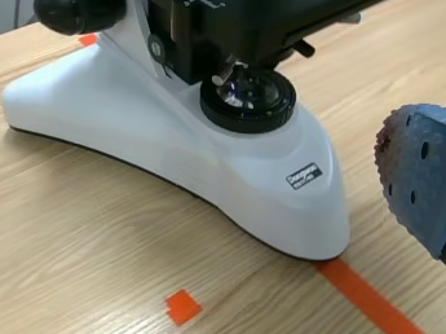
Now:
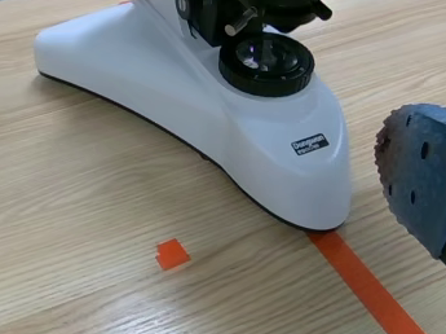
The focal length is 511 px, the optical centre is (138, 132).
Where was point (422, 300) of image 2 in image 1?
[434, 316]
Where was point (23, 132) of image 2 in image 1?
[5, 195]
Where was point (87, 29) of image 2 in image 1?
[56, 78]
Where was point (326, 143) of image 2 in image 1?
[319, 172]
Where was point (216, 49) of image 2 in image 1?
[195, 88]
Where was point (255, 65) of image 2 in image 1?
[239, 103]
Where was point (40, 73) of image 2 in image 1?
[11, 127]
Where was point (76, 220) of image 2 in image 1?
[78, 285]
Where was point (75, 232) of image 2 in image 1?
[79, 298]
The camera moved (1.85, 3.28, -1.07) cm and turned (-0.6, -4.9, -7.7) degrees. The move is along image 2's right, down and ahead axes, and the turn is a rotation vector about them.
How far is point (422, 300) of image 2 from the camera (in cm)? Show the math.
In image 1: (434, 316)
Lens distortion: small
Without the rotation = (434, 316) rotated by (0.6, 4.9, 7.7) degrees = (465, 362)
Shift in y = 362 - 300 = 62 px
Pixels from centre = 362 - 132 = 230 px
Depth = (focal length · move down - pixels from centre · move ahead) / shift = (511 · 3.28 - 230 · (-1.07)) / 62 = (1676.08 - (-246.1)) / 62 = 1922.18 / 62 = 31.0 cm
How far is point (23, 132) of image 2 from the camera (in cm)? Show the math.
In image 1: (5, 195)
Lens distortion: small
Without the rotation = (5, 195) rotated by (0.6, 4.9, 7.7) degrees = (44, 173)
Shift in y = 173 - 132 = 41 px
Pixels from centre = 173 - 132 = 41 px
Depth = (focal length · move down - pixels from centre · move ahead) / shift = (511 · 3.28 - 41 · (-1.07)) / 41 = (1676.08 - (-43.87)) / 41 = 1719.95 / 41 = 42.0 cm
